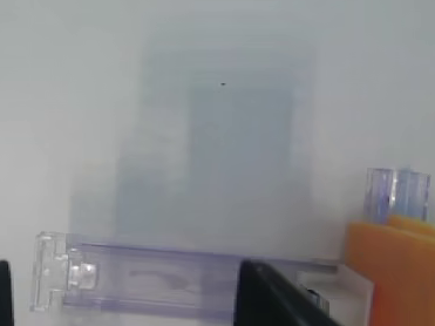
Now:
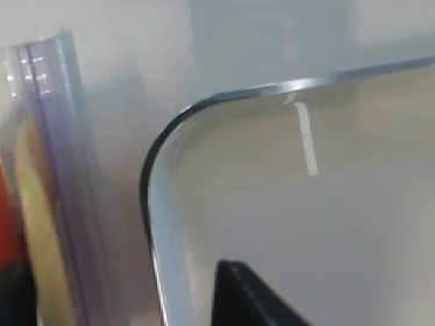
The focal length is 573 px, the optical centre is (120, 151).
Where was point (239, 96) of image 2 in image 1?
out of view
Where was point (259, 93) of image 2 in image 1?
out of view
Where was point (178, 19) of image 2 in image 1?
out of view
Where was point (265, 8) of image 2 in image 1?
out of view
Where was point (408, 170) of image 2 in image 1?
out of view
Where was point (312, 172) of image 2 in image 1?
out of view
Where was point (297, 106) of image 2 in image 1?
out of view
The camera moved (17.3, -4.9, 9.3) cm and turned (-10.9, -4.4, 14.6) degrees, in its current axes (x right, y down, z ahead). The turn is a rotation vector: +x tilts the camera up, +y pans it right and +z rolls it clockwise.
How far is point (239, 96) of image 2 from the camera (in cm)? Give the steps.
In image 1: out of view, so can't triangulate
Estimated depth ≈ 18.2 cm
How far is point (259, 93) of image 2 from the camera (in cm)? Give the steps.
In image 1: out of view, so can't triangulate
Estimated depth ≈ 18.1 cm
